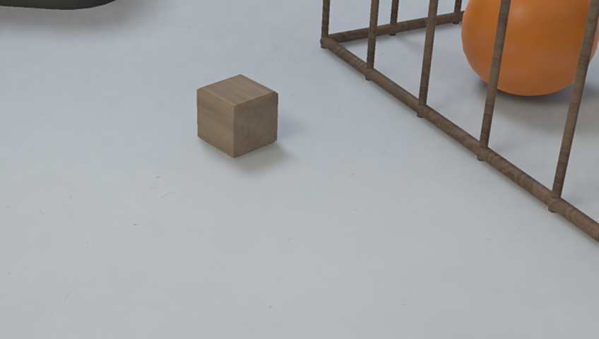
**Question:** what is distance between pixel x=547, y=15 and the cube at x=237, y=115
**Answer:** ~15.9 centimetres

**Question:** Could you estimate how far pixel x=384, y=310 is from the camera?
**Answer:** ~32.8 centimetres

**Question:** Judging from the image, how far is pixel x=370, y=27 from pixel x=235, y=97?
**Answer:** ~10.3 centimetres

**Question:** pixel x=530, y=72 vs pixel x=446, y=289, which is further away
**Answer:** Pixel x=530, y=72

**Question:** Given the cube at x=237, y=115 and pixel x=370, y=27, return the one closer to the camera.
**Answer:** The cube at x=237, y=115

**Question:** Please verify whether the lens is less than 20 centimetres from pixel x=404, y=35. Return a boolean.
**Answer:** False

